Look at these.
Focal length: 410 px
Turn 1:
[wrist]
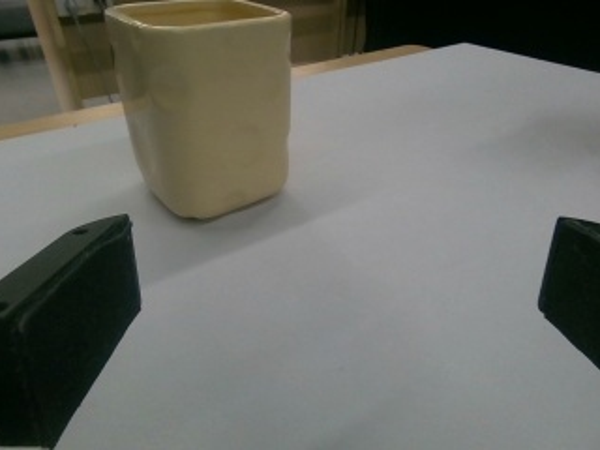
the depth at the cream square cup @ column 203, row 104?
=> 203 mm
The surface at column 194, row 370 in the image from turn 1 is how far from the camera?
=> 170 mm
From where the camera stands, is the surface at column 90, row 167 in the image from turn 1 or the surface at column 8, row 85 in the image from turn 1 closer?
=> the surface at column 90, row 167 in the image from turn 1
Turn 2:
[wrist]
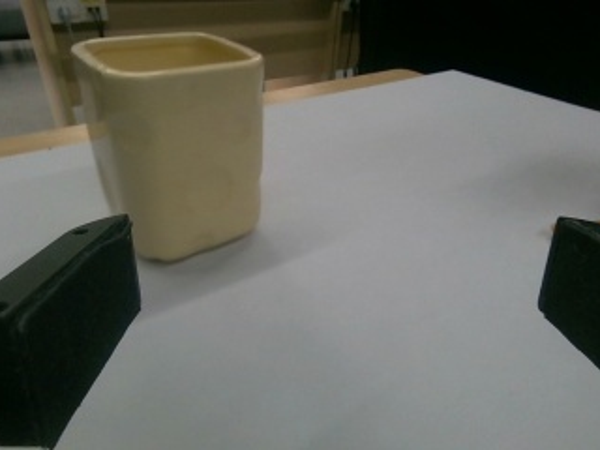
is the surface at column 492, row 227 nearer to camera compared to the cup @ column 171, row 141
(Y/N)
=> N
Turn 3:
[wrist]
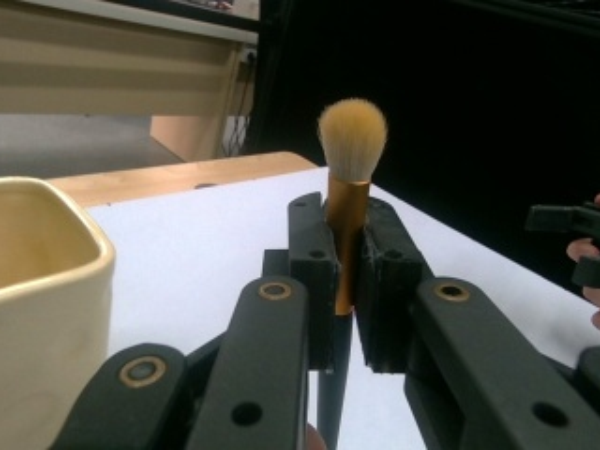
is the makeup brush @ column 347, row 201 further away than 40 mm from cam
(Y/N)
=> Y
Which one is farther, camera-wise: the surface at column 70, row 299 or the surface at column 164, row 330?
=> the surface at column 164, row 330
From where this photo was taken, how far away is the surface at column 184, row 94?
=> 1760 mm
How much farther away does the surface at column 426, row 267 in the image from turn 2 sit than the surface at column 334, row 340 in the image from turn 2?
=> 50 mm
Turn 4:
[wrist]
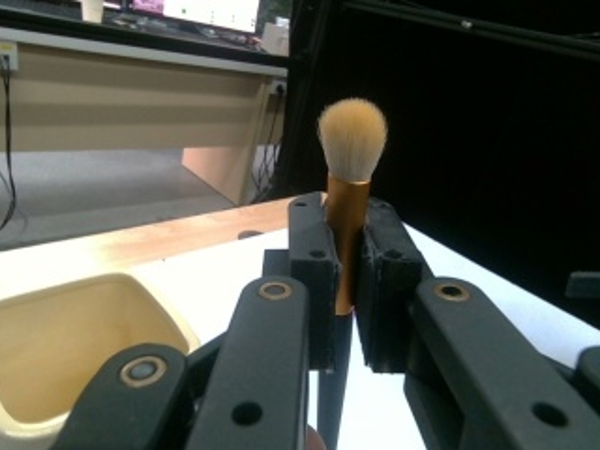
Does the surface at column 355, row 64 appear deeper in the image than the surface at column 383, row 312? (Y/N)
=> Y
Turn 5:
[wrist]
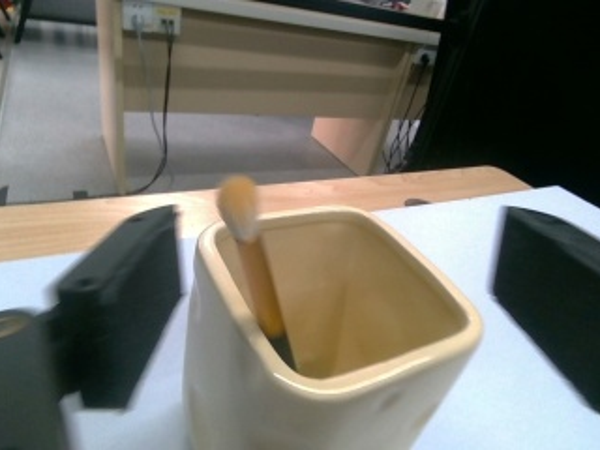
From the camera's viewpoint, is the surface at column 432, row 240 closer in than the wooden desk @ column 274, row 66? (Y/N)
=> Y
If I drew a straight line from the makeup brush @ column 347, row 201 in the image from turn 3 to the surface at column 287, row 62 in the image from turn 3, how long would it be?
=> 1504 mm
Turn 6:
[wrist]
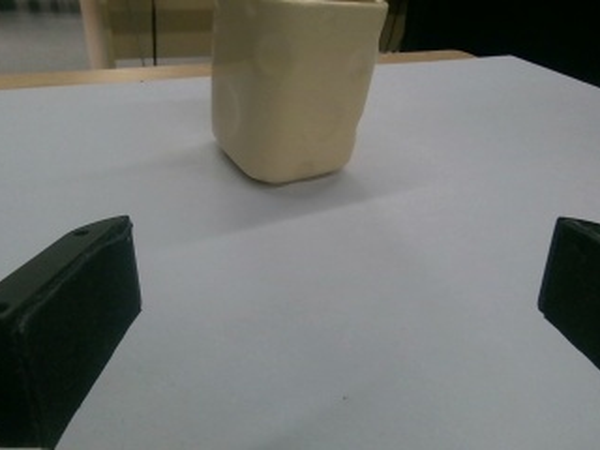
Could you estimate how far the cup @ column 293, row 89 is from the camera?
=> 223 mm
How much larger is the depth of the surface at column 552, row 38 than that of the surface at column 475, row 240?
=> 923 mm
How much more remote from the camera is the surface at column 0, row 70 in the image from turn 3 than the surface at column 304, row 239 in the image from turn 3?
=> 1166 mm
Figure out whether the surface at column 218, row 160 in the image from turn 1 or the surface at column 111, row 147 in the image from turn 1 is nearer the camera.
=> the surface at column 218, row 160 in the image from turn 1
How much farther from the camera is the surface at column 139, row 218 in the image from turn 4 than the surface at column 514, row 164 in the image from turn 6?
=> 1429 mm
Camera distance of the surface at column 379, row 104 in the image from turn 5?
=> 1856 mm
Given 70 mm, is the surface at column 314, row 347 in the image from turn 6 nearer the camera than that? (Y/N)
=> N
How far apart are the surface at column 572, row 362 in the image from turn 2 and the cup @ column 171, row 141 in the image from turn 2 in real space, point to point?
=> 225 mm
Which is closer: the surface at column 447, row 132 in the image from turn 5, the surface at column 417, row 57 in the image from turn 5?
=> the surface at column 447, row 132 in the image from turn 5
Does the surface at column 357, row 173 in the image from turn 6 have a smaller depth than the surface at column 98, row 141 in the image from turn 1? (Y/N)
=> Y
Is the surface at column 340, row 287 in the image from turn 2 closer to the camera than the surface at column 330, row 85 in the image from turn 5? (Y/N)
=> Y
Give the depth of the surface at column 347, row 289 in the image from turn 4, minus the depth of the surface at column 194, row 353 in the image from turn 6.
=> -67 mm
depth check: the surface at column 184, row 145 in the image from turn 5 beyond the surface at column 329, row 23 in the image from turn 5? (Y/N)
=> Y
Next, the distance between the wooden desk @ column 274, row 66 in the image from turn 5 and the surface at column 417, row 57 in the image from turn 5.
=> 643 mm
